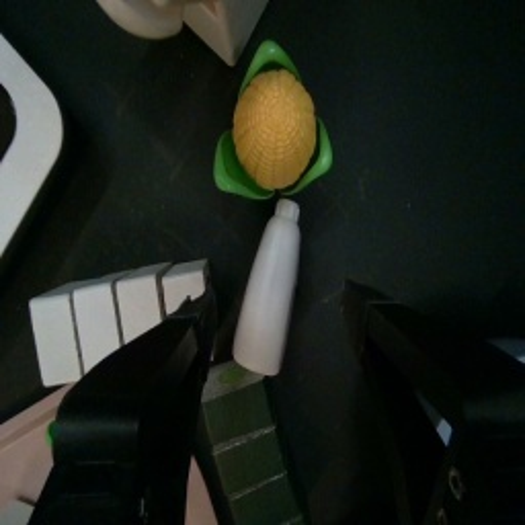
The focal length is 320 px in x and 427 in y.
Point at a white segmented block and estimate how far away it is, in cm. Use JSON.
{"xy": [140, 306], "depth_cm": 17.7}
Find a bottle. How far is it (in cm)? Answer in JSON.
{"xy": [261, 333], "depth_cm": 16.6}
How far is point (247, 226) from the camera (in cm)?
21.4
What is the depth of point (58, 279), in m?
0.215
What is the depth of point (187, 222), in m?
0.214
